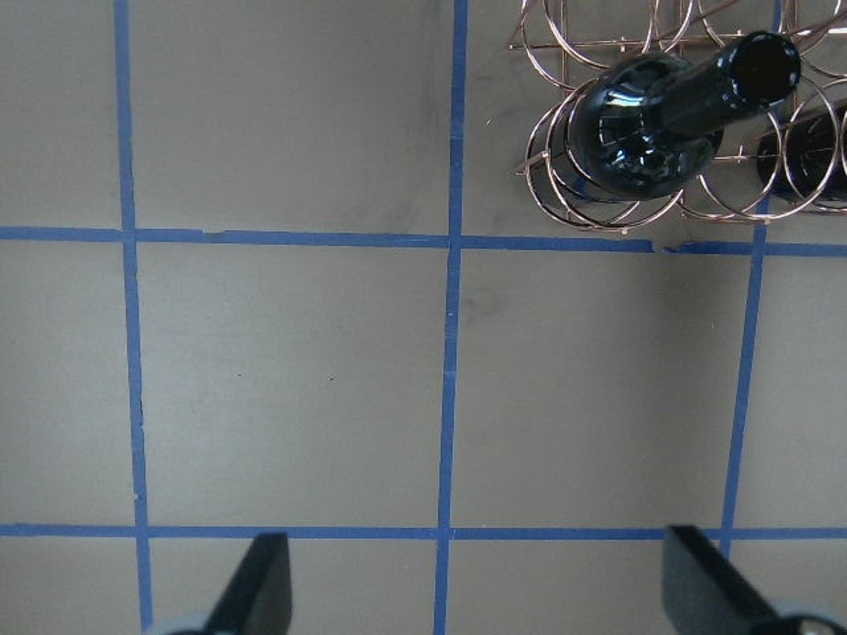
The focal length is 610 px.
### what correction lines the end effector up with the bottle at 642,132? horizontal and vertical
In centimetres, please. Tell me briefly.
Roughly 8.8 centimetres right and 13.3 centimetres up.

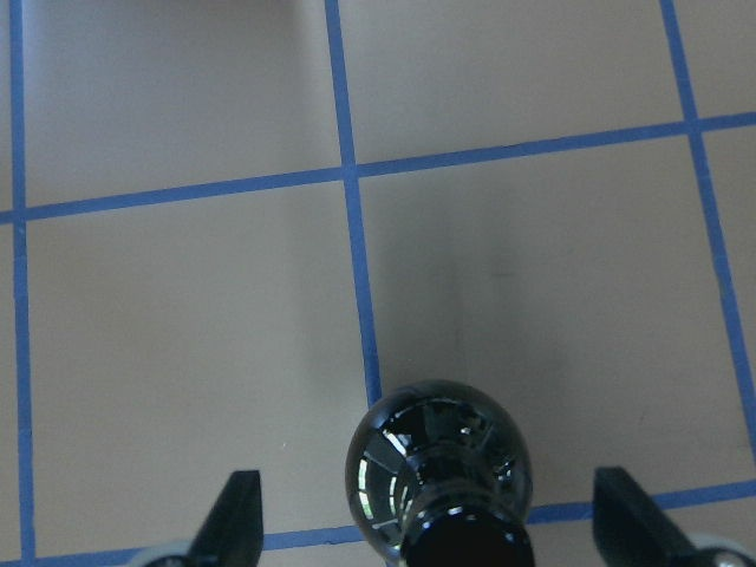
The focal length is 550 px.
### what correction lines the end effector up with the bottle at 440,487? horizontal and vertical
In centimetres, please. Tell me briefly.
Roughly 0.6 centimetres right and 0.5 centimetres down.

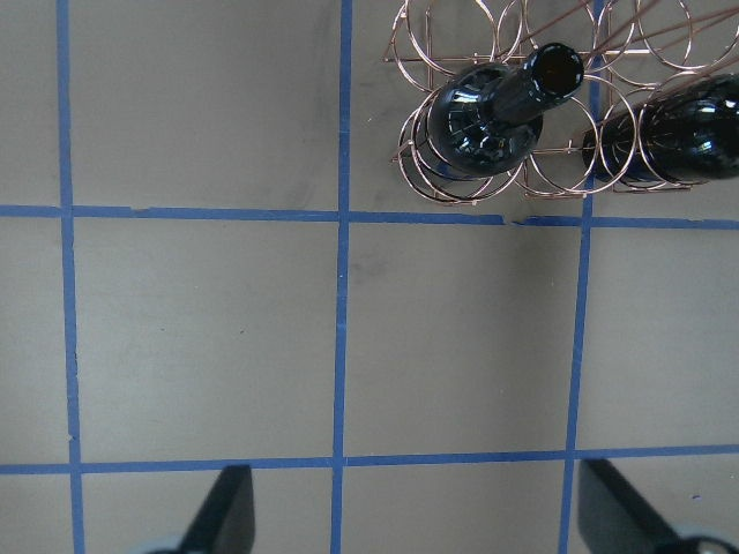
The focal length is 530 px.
### what correction lines the end effector up with the bottle at 483,124? horizontal and vertical
In centimetres, please. Tell me briefly.
Roughly 5.4 centimetres right and 13.5 centimetres up.

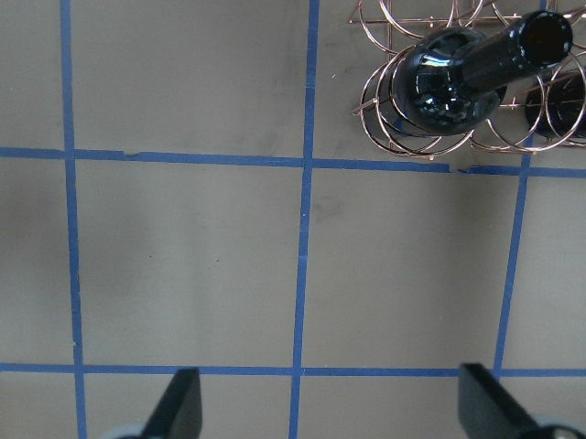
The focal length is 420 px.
### what correction lines the end effector up with the bottle at 449,84? horizontal and vertical
In centimetres, please. Tell me briefly.
Roughly 8.4 centimetres right and 13.3 centimetres up.

